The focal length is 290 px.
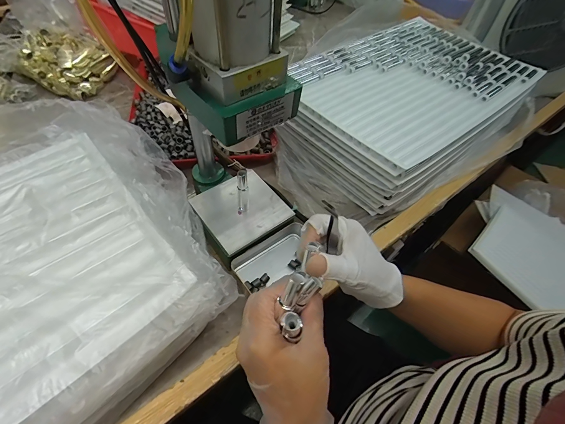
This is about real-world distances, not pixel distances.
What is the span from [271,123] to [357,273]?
169mm

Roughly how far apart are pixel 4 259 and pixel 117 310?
135 millimetres

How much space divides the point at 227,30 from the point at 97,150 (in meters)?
0.290

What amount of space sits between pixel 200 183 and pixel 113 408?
0.317 m

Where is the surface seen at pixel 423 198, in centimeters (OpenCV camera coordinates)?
(25.4, -2.4, 52.0)

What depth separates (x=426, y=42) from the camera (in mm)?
658

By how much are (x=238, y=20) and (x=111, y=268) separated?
261 mm

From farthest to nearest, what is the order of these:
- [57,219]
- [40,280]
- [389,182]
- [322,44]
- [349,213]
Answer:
[322,44], [349,213], [389,182], [57,219], [40,280]

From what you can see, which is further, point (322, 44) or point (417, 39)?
point (322, 44)

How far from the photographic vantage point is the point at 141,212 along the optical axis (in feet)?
1.142

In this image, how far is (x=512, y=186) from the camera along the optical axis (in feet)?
3.186

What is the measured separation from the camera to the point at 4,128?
0.449 m

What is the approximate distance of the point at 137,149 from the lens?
47.8 cm

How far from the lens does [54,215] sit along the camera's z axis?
329 millimetres

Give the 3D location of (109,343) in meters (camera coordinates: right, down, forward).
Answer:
(-0.154, 0.117, 0.257)

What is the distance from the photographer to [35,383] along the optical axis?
0.238m

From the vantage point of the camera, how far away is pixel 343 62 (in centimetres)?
57.0

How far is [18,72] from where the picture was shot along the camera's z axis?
0.656 metres

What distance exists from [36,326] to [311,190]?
1.366 ft

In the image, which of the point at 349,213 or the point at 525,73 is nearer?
the point at 349,213

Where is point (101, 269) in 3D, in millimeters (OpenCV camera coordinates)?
(-186, 59, 296)

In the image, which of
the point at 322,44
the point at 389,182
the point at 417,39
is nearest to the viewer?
the point at 389,182

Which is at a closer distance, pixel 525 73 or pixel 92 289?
pixel 92 289
